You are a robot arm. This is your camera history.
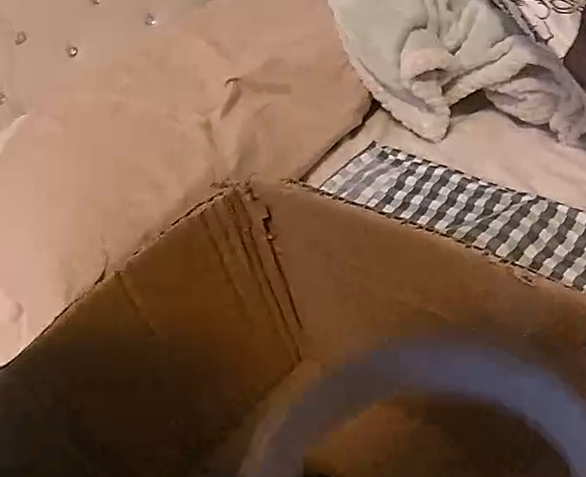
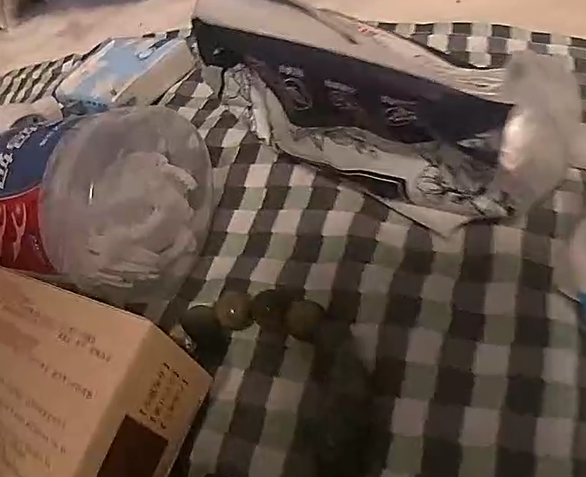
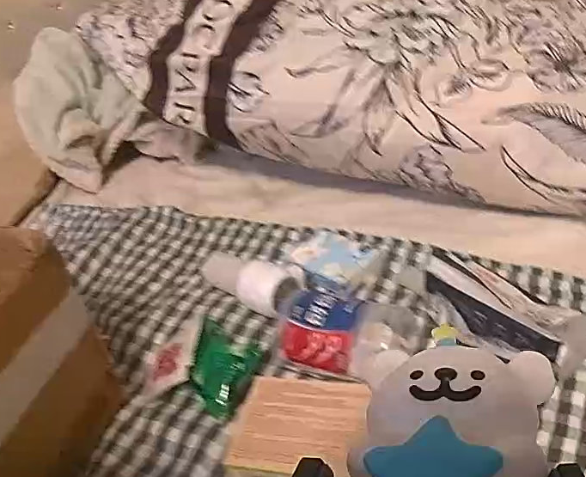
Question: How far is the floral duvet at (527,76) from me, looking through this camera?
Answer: 44.4 cm

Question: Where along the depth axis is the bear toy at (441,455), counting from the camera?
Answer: 10.1 cm

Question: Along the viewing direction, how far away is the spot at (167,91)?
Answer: 59.8 cm

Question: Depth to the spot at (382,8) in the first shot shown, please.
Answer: 54.4 cm

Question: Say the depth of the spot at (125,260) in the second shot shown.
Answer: 15.9 cm

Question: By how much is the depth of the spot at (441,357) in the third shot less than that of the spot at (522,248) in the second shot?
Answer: 2.2 cm

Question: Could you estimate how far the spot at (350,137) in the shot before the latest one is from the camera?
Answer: 15.0 cm

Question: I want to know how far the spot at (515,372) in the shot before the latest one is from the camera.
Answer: 12.7 cm

